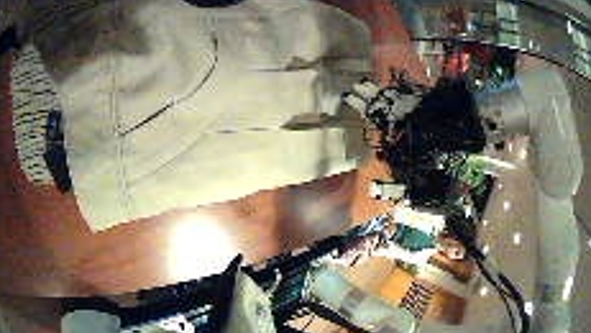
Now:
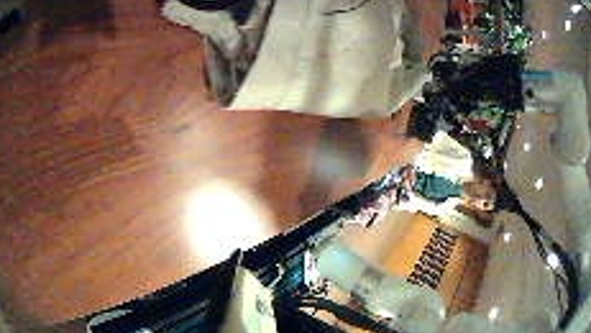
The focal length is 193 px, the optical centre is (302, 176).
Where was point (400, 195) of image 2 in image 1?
[380, 242]
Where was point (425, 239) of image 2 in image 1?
[403, 292]
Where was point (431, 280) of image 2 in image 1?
hidden
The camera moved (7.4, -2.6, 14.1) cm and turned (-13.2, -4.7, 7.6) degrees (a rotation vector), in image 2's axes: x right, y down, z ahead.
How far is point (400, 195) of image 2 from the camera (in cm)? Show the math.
In image 1: (380, 242)
Lens distortion: too large to triangulate
Depth by eye ≈ 91.2 cm
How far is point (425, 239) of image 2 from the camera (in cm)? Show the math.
In image 1: (403, 292)
Lens distortion: too large to triangulate
Depth by eye ≈ 466.3 cm
